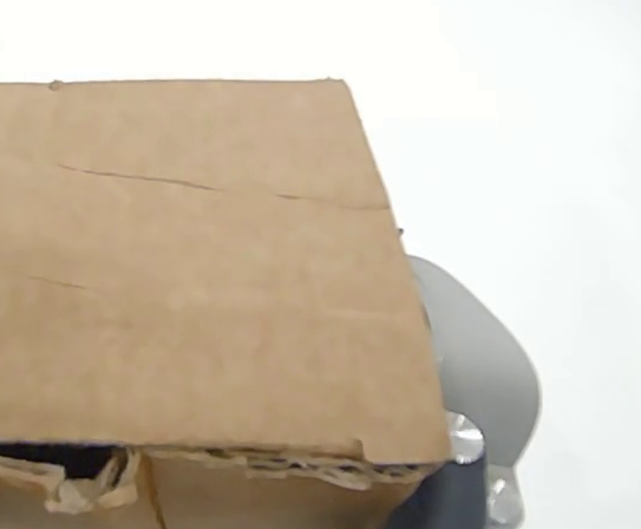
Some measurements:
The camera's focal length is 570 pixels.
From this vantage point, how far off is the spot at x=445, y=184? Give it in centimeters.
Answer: about 26.9 centimeters
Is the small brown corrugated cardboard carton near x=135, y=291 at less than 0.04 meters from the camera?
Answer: no
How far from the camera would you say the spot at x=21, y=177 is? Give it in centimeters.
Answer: about 8.5 centimeters
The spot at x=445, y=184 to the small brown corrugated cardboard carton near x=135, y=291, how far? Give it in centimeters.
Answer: about 21.1 centimeters
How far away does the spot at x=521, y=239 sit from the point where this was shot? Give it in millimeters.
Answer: about 259 millimeters
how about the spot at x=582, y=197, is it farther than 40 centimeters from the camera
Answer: no
